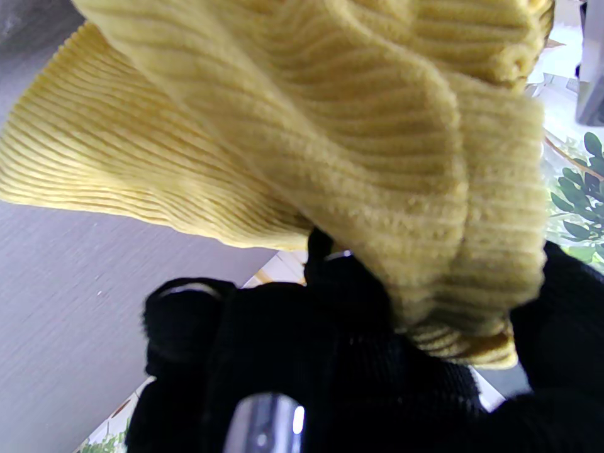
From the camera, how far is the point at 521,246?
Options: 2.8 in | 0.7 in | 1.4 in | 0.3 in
2.8 in
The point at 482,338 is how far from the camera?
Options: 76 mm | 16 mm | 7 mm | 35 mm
76 mm
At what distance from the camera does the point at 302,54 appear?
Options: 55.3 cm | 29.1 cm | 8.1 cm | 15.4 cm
8.1 cm
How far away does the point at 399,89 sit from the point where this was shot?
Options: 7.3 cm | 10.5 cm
7.3 cm
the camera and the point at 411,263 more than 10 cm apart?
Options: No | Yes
No
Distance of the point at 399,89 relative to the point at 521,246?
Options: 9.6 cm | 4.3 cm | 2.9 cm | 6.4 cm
4.3 cm
